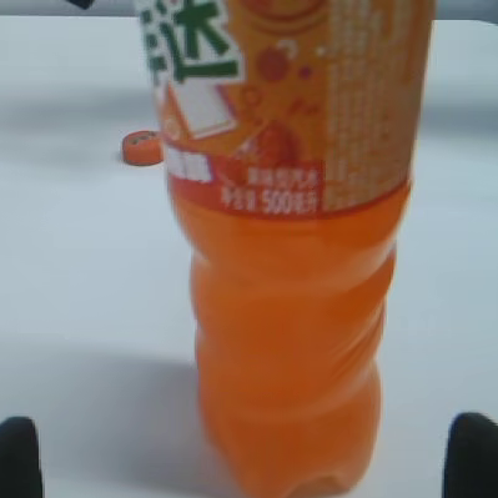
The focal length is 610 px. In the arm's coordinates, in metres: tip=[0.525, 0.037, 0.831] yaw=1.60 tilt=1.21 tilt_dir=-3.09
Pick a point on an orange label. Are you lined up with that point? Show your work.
Orange label: pixel (287, 99)
Spot straight below the gripper: below the image
Offset right in the image: about 0.011 m
Offset up in the image: about 0.037 m
Image right, in the arm's axes = (cos(yaw), sin(yaw)) = (cos(1.60), sin(1.60)) = (-0.029, 1.000)
Image up, in the arm's axes = (-sin(yaw), cos(yaw)) = (-1.000, -0.029)
Move = offset right * image right + offset up * image up = 0.011 * (-0.029, 1.000) + 0.037 * (-1.000, -0.029) = (-0.037, 0.010) m
Goal = tip + move = (0.525, 0.037) + (-0.037, 0.010) = (0.488, 0.047) m
Distance to move = sqrt((-0.037)^2 + 0.010^2) = 0.038 m
Lined up (within 0.02 m)? 0.038 >= 0.02, so no
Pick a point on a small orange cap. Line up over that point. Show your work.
Small orange cap: pixel (141, 144)
Spot straight below the gripper: below the image
Offset right in the image: about -0.064 m
Offset up in the image: about 0.281 m
Image right, in the arm's axes = (cos(yaw), sin(yaw)) = (cos(1.60), sin(1.60)) = (-0.029, 1.000)
Image up, in the arm's axes = (-sin(yaw), cos(yaw)) = (-1.000, -0.029)
Move = offset right * image right + offset up * image up = -0.064 * (-0.029, 1.000) + 0.281 * (-1.000, -0.029) = (-0.279, -0.072) m
Goal = tip + move = (0.525, 0.037) + (-0.279, -0.072) = (0.246, -0.035) m
Distance to move = sqrt((-0.279)^2 + (-0.072)^2) = 0.288 m
Lined up to begin with (within 0.02 m)? 0.288 >= 0.02, so no
